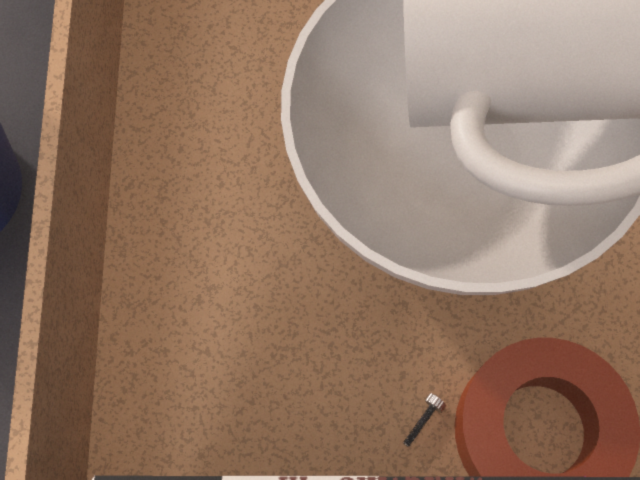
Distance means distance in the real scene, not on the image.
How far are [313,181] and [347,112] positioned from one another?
0.143 feet

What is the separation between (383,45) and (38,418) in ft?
0.615

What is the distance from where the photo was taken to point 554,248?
1.084 ft

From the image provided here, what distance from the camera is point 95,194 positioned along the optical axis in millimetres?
335

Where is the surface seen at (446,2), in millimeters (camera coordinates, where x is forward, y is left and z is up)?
(267, -36, 67)

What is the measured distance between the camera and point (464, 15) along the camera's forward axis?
26.6 centimetres

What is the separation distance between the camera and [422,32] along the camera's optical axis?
0.269 meters

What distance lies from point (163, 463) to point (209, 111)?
13.6 centimetres

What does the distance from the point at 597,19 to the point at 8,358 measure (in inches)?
9.09

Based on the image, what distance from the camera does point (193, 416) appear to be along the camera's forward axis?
33.1 cm

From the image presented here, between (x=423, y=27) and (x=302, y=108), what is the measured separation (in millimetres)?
75

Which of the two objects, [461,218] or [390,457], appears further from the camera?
[461,218]

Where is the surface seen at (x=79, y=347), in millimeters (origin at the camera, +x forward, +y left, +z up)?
(313, 80, -36)

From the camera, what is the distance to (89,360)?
1.074 feet

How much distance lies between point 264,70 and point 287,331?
0.351 ft

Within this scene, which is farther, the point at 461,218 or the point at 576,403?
the point at 461,218

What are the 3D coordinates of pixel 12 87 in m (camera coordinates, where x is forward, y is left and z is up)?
(0.375, 0.123, 0.061)

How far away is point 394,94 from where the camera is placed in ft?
1.202

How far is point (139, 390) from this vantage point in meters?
0.334

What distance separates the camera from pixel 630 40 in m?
0.264
